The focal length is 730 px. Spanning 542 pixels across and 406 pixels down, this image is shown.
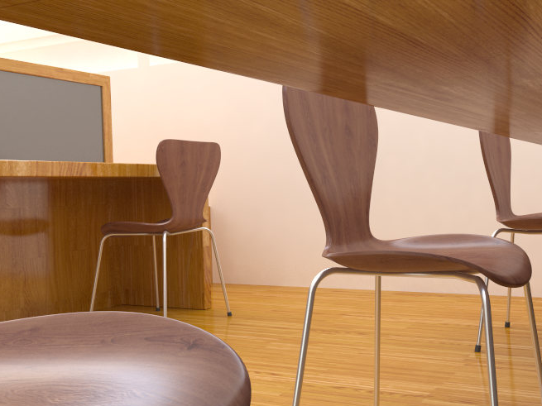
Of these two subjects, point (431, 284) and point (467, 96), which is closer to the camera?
point (467, 96)

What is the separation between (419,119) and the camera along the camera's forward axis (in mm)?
3380

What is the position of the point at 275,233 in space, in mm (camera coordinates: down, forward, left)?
(158, 3782, -26)

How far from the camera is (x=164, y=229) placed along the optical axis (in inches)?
106

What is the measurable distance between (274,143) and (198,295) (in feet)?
3.35

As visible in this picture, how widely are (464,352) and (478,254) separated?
0.90 metres

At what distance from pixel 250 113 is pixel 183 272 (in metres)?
1.07

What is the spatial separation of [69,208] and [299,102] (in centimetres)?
201

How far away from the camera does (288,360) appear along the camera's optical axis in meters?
2.13

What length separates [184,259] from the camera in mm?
3127

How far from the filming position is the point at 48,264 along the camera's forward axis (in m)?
2.94

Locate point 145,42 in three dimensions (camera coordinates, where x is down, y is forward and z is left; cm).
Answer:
(-6, 30, 5)

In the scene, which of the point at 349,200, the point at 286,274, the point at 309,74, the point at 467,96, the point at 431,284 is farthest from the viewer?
the point at 286,274

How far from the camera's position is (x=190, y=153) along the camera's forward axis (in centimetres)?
271

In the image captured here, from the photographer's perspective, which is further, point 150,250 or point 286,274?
point 286,274

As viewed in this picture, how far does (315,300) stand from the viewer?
10.6 feet

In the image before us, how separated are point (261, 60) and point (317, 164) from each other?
3.05ft

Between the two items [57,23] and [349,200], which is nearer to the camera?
[57,23]

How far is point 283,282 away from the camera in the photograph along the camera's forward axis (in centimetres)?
377

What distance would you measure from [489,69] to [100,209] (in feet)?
9.66

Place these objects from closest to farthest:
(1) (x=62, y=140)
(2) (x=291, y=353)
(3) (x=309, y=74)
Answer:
1. (3) (x=309, y=74)
2. (2) (x=291, y=353)
3. (1) (x=62, y=140)

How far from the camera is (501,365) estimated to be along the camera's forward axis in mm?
1981

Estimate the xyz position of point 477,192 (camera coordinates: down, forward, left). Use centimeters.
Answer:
(-5, 325, -93)
